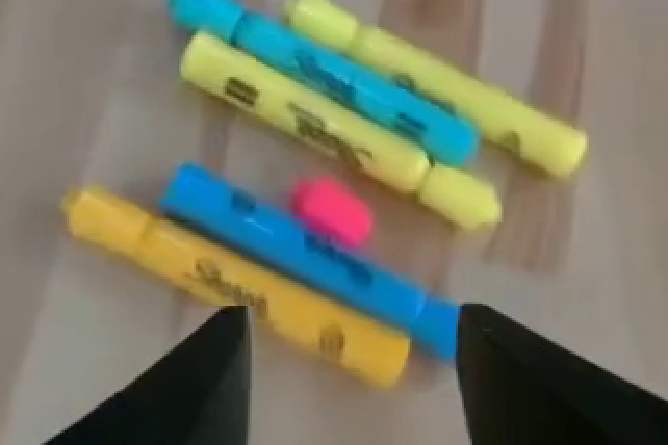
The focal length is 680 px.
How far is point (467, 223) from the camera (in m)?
0.24
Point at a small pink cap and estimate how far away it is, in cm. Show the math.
Pixel: (331, 211)
Endpoints: (294, 190), (372, 229)
Size in pixels = √((372 - 294)² + (229 - 190)²) = 87 px
Actual size ≈ 3.0 cm
Depth = focal length × actual size / size in pixels = 680 × 3.0 / 87 = 23.4 cm
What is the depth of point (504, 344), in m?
0.09
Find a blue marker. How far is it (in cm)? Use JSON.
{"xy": [207, 11], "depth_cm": 24.4}
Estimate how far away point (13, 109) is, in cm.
23.9
